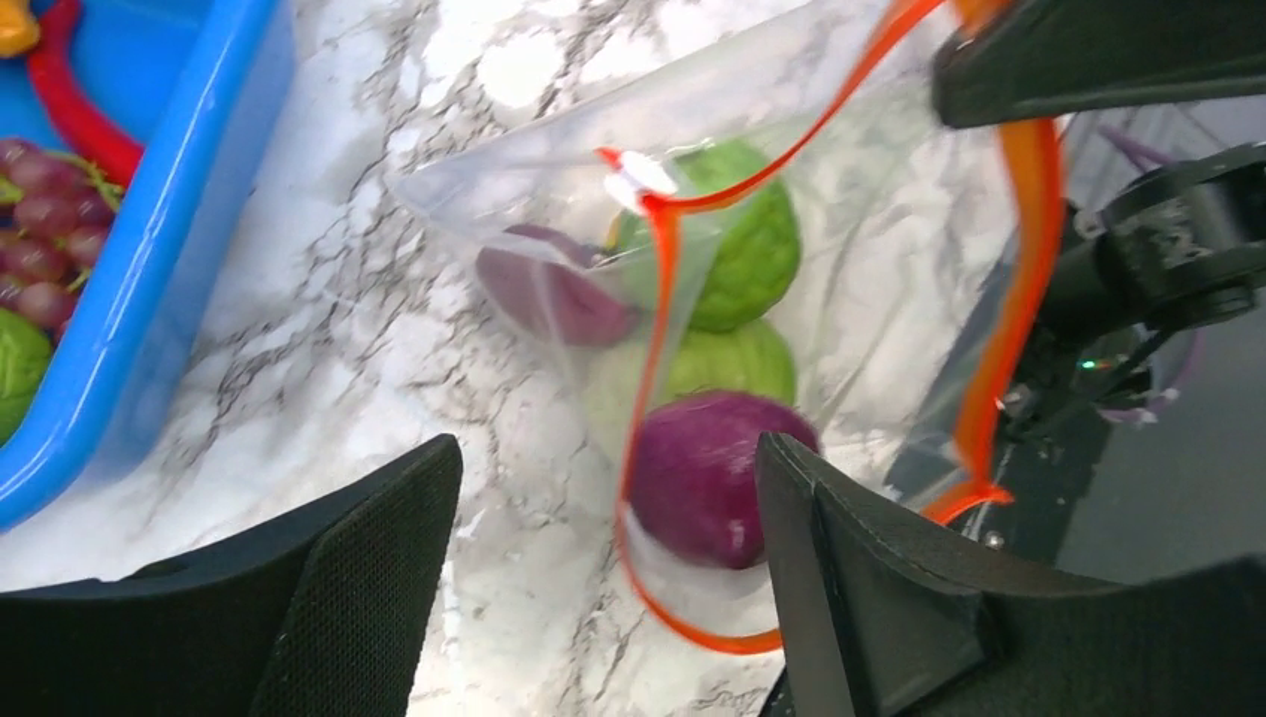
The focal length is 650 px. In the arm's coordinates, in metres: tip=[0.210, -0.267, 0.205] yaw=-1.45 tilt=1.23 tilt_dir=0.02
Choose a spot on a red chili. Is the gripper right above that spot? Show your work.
Red chili: pixel (85, 127)
Where the gripper would land: (518, 526)
Error right in the image ≈ -0.211 m
Error up in the image ≈ 0.171 m
Image right, in the arm's axes = (cos(yaw), sin(yaw)) = (cos(-1.45), sin(-1.45)) = (0.121, -0.993)
Image up, in the arm's axes = (-sin(yaw), cos(yaw)) = (0.993, 0.121)
Move = error right × image right + error up × image up = -0.211 × (0.121, -0.993) + 0.171 × (0.993, 0.121) = (0.144, 0.230) m
New position = tip + move = (0.210, -0.267) + (0.144, 0.230) = (0.354, -0.037) m
Distance to move = √(0.144² + 0.230²) = 0.271 m
Lined up (within 0.02 m)? 0.271 ≥ 0.02, so no
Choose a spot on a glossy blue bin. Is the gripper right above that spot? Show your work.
Glossy blue bin: pixel (208, 66)
Where the gripper would land: (518, 526)
Error right in the image ≈ -0.126 m
Error up in the image ≈ 0.136 m
Image right, in the arm's axes = (cos(yaw), sin(yaw)) = (cos(-1.45), sin(-1.45)) = (0.121, -0.993)
Image up, in the arm's axes = (-sin(yaw), cos(yaw)) = (0.993, 0.121)
Move = error right × image right + error up × image up = -0.126 × (0.121, -0.993) + 0.136 × (0.993, 0.121) = (0.120, 0.142) m
New position = tip + move = (0.210, -0.267) + (0.120, 0.142) = (0.330, -0.125) m
Distance to move = √(0.120² + 0.142²) = 0.186 m
Lined up (within 0.02 m)? 0.186 ≥ 0.02, so no
